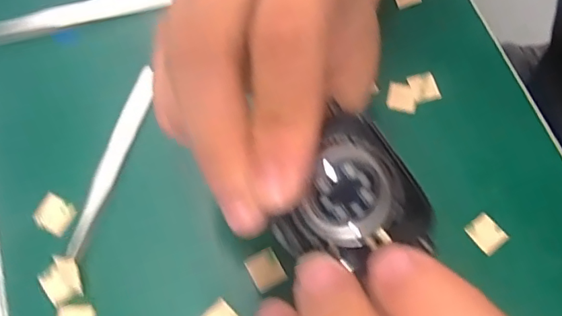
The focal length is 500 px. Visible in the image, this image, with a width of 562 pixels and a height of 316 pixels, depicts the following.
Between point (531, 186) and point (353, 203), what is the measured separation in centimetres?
17.7

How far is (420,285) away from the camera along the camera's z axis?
0.098 metres

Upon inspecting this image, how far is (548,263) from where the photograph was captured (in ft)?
0.818

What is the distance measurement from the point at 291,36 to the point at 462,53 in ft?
0.686

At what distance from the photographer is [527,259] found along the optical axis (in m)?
0.251

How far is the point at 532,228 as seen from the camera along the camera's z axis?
25.5cm

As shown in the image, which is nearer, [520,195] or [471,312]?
[471,312]

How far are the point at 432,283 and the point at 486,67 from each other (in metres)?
0.230

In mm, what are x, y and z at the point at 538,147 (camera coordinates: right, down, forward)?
(143, -6, 270)

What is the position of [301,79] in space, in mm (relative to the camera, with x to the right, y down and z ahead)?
(5, -19, 123)

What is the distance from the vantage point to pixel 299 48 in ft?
0.399

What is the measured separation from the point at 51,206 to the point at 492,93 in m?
0.250

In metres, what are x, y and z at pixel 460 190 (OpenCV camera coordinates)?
(0.097, 0.017, 0.265)

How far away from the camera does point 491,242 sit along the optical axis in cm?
25.4

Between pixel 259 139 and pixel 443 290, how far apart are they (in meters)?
0.056

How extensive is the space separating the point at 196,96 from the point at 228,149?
0.051 feet

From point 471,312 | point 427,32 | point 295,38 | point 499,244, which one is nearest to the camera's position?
point 471,312

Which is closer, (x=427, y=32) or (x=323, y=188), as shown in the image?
(x=323, y=188)

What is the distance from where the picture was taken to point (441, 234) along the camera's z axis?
0.850 feet

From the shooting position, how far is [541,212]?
10.12 inches

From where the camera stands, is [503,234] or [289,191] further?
[503,234]

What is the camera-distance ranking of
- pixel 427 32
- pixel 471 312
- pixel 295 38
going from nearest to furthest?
pixel 471 312
pixel 295 38
pixel 427 32

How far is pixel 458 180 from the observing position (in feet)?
0.877
